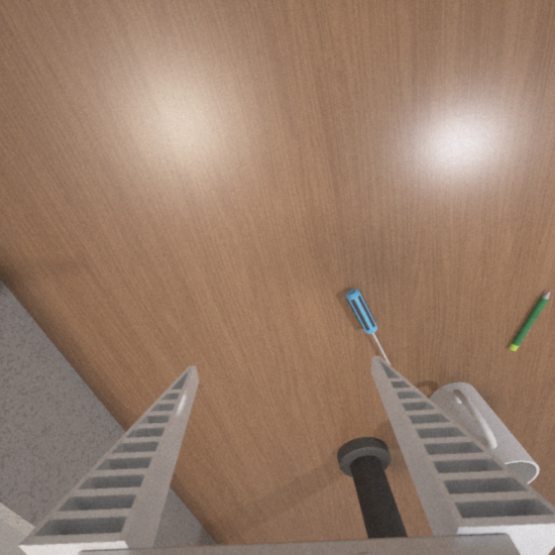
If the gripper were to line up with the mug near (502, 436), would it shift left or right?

Right, I think.

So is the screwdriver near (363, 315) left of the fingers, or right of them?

Going by the photo, right.

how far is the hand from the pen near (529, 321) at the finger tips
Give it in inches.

approx 15.8 in

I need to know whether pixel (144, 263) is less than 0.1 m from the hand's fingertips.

Nope

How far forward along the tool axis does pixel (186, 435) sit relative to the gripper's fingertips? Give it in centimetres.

Roughly 19.6 cm.

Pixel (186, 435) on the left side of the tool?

Yep

